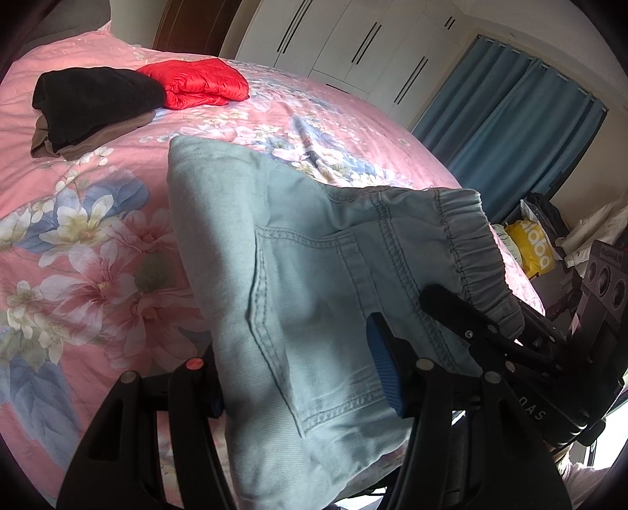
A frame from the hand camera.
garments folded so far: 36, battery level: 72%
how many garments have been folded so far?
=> 36 garments
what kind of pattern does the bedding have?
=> it has a print of large flowers and leaves on a pink background.
From this vantage point, how far off is the folded red jacket seen at (196, 82)? Use a full sentence.
=> As far as I can tell, the folded red jacket seen at (196, 82) is 35.2 cm from the camera.
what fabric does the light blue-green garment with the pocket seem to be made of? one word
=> denim
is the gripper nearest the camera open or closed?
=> looks open
